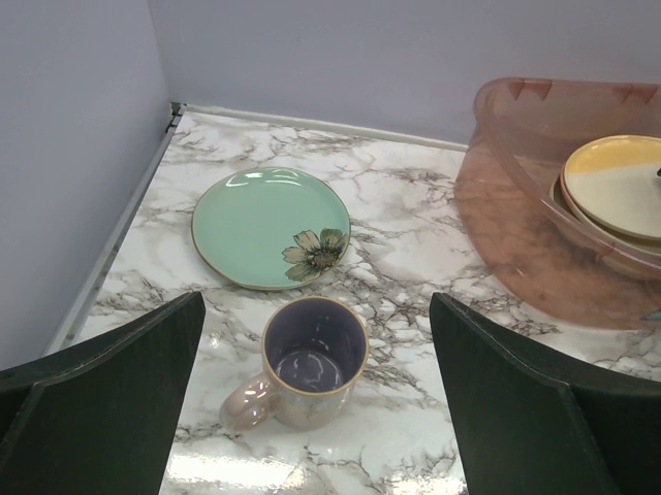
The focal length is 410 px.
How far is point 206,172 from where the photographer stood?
579 millimetres

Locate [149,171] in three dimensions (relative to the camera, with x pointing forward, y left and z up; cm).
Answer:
(57.7, 26.4, 11.6)

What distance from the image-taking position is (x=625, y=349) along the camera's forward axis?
0.492 meters

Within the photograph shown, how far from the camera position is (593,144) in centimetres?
60.9

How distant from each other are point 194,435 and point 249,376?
0.074m

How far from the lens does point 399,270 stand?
520mm

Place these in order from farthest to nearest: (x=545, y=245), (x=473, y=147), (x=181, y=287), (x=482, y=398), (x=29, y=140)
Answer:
1. (x=473, y=147)
2. (x=181, y=287)
3. (x=545, y=245)
4. (x=29, y=140)
5. (x=482, y=398)

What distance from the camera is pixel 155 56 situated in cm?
60.8

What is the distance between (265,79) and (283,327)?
0.456 meters

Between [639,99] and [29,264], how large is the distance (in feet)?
2.643

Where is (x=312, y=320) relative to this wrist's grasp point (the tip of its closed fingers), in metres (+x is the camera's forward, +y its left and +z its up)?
(0.211, 0.012, -0.041)

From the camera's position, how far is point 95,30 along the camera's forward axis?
0.450 meters

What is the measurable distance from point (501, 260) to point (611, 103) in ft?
1.003

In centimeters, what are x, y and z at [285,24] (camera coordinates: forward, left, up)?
(57.3, 6.8, 32.7)

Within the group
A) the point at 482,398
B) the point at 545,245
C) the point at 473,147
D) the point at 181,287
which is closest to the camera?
the point at 482,398

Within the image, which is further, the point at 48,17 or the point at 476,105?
the point at 476,105

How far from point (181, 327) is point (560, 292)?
459 millimetres

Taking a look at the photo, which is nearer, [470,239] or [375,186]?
[470,239]

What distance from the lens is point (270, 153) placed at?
622 millimetres

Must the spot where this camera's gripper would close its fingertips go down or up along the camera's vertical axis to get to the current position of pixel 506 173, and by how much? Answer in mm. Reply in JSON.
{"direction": "up", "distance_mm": 104}

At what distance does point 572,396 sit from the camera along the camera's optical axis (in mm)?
62

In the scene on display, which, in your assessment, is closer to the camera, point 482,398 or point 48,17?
point 482,398

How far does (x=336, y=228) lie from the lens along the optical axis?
0.529m

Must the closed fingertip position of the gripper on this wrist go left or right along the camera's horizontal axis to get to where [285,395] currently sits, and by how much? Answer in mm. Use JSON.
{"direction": "left", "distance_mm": 31}

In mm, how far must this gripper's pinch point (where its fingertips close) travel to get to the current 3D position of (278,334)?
209

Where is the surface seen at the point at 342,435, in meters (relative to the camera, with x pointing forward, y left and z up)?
(0.393, -0.009, -0.179)

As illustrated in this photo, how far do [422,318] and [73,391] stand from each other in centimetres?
43.9
